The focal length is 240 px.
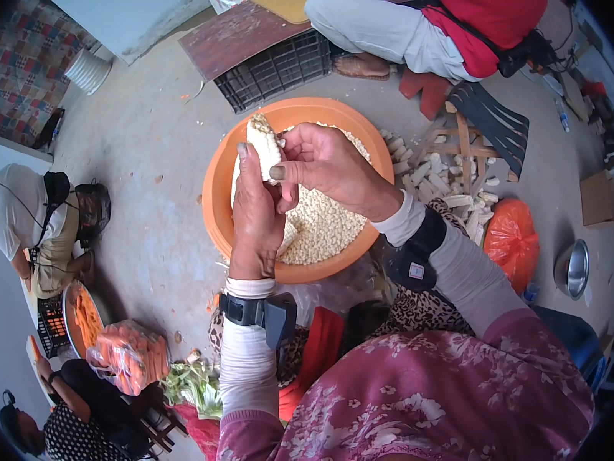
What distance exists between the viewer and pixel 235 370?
25.9 cm

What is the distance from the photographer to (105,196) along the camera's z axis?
0.888 metres

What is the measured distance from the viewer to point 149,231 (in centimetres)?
83.6

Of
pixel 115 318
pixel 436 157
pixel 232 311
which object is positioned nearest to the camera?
pixel 232 311

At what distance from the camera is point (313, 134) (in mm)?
229

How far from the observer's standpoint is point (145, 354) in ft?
2.110

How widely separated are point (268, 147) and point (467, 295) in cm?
30.5

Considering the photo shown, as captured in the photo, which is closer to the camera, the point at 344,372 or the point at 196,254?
the point at 344,372

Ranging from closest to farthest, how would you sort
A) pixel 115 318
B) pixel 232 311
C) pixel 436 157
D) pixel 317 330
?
pixel 232 311 → pixel 317 330 → pixel 436 157 → pixel 115 318

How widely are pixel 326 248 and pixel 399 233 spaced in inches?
15.80

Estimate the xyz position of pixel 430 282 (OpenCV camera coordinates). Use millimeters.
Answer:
(144, 60, 242)

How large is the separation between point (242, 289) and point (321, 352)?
236 mm

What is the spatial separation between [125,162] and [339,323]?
46.82 inches

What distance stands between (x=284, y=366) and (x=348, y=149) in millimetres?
333

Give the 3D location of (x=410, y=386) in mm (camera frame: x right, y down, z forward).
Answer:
(109, 163, 189)

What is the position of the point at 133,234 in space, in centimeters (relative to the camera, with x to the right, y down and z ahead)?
(-77.2, 2.4, 84.5)

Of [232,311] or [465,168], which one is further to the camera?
[465,168]

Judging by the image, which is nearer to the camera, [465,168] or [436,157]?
[465,168]

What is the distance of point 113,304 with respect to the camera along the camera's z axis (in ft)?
2.692

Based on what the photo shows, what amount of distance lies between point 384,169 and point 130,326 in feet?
3.542

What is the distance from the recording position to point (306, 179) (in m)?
0.226

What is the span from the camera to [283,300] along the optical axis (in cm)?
24.6

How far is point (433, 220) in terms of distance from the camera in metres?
0.232
